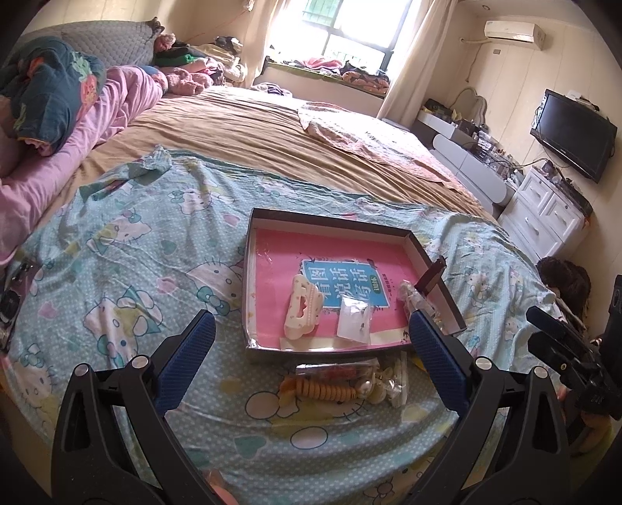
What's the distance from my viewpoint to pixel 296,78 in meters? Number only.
2.248
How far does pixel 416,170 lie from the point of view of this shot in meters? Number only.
0.868
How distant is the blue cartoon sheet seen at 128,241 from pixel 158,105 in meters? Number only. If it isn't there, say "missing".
0.999
